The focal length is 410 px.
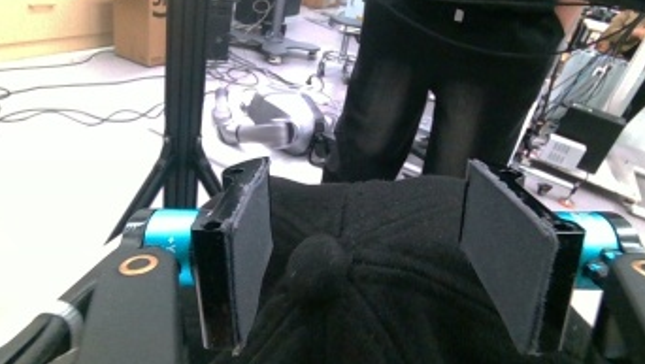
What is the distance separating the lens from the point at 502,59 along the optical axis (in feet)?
2.824

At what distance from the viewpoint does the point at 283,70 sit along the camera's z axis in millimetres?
3060

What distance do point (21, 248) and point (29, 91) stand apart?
44.08 inches

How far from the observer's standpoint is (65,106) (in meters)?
1.908

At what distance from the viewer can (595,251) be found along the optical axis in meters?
0.076

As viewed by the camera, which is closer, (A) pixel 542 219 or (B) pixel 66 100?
(A) pixel 542 219

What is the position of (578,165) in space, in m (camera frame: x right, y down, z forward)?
(1.553, -0.104, 2.450)

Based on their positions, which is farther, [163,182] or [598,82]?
[598,82]

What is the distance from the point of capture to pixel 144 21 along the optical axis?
2.395 m

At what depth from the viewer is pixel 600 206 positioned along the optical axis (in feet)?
7.546

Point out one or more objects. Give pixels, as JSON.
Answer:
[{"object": "top button", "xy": [314, 259]}]

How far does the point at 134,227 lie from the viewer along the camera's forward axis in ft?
0.269

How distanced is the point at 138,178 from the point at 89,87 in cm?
89.0

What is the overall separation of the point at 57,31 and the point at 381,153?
2250mm

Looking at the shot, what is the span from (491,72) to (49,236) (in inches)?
51.85

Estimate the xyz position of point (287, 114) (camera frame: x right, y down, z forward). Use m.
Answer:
(-0.153, -0.301, 1.809)

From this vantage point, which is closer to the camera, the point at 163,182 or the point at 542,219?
the point at 542,219

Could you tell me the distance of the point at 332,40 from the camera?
3.716 m
